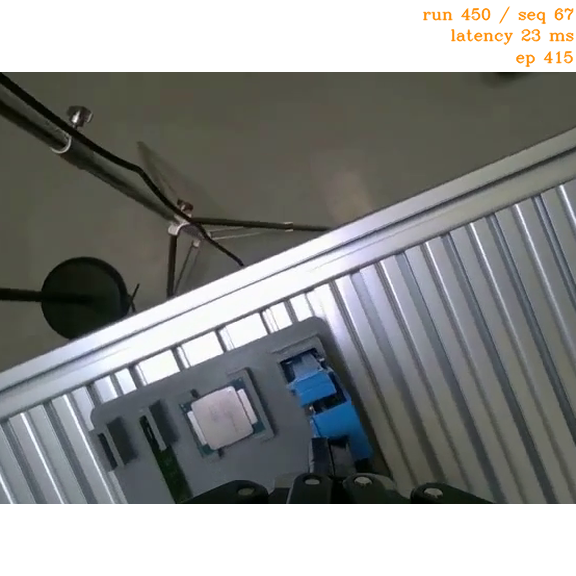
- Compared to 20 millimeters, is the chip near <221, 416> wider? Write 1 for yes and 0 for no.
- 1
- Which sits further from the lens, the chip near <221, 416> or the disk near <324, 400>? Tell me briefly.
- The chip is the more distant one.
